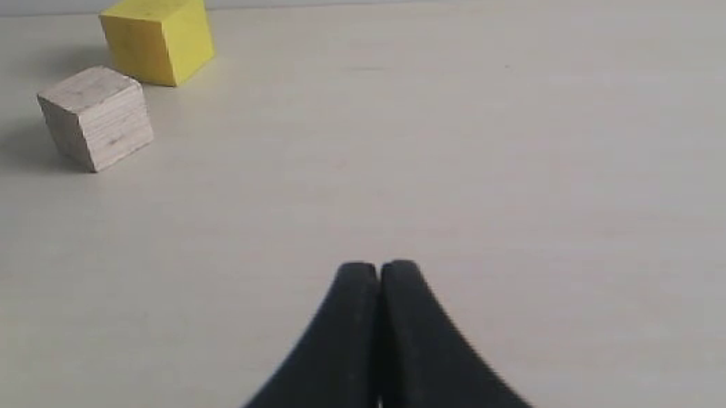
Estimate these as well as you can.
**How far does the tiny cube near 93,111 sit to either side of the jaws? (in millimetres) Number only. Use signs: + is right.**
-181

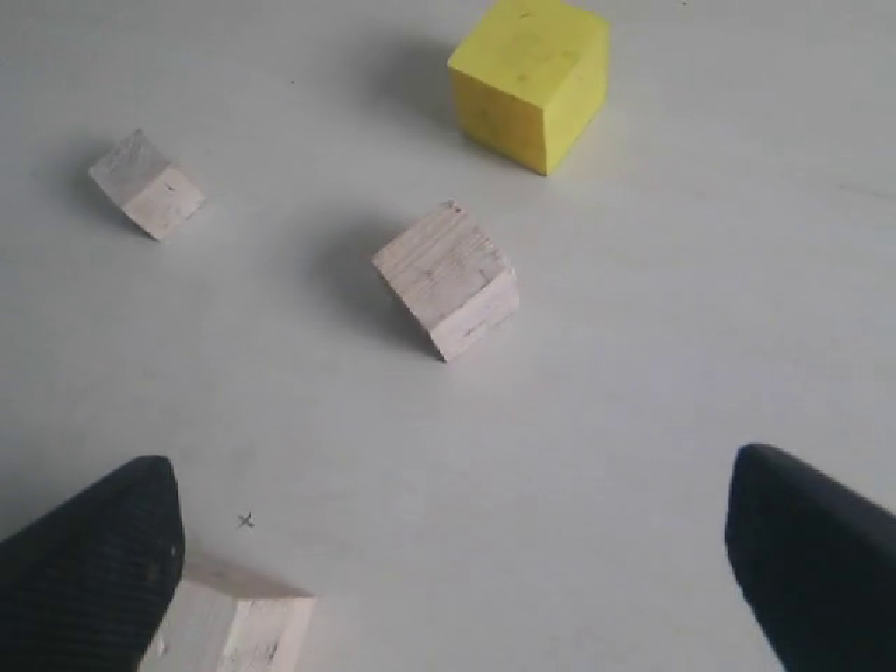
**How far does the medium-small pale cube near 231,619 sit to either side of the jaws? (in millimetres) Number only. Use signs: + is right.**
-77

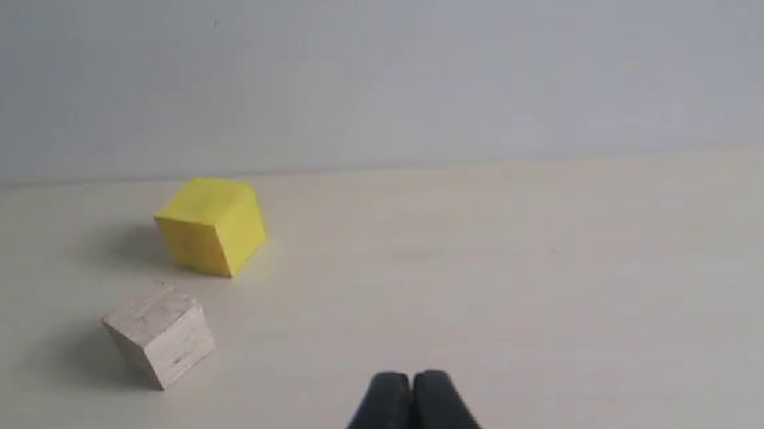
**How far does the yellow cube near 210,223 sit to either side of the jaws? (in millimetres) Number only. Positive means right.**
-152

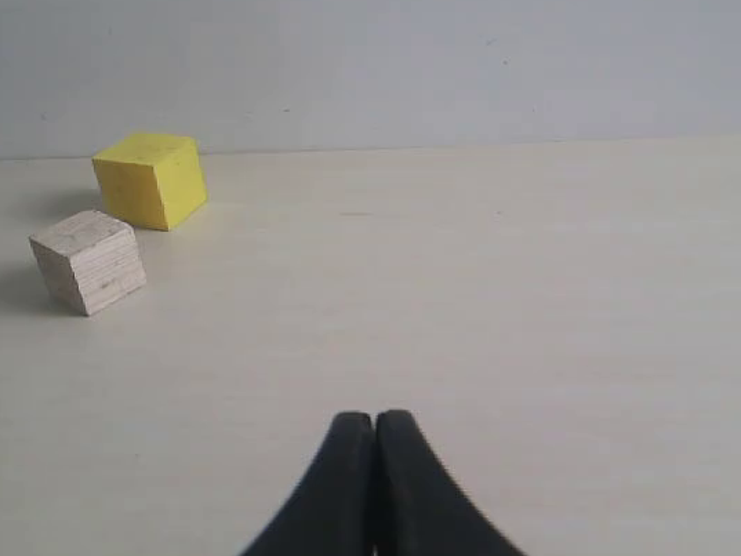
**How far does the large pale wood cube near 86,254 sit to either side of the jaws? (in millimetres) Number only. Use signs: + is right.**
-183

